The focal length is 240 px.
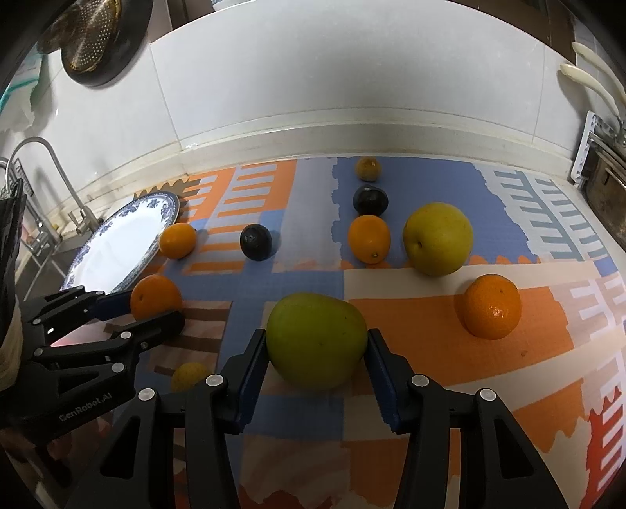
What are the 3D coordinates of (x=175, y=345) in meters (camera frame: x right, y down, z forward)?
(-0.099, 0.054, 0.143)

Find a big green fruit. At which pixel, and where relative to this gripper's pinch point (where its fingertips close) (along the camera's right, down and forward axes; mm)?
(317,340), offset (-1, -8, -36)

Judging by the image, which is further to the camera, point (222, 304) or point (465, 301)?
point (222, 304)

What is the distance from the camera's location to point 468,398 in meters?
0.064

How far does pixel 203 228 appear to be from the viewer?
0.226 m

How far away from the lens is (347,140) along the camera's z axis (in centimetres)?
28.9

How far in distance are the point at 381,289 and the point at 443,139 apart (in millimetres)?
260

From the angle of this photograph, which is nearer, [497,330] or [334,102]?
[497,330]

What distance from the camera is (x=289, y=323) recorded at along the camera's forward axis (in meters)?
0.098

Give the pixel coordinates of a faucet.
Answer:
(64, 174)

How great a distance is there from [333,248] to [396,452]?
0.478 ft

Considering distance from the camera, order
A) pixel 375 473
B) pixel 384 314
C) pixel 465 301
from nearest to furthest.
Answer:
1. pixel 375 473
2. pixel 465 301
3. pixel 384 314

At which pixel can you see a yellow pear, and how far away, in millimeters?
[438,239], 131 millimeters

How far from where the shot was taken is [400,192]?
0.225 metres

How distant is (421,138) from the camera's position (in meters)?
0.272

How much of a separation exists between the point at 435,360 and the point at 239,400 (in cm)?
10.7

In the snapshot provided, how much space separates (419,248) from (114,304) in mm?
224

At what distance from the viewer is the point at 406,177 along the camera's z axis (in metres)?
0.241

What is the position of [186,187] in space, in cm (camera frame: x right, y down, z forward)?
(-18.6, -11.8, 29.5)

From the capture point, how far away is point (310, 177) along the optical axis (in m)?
0.259
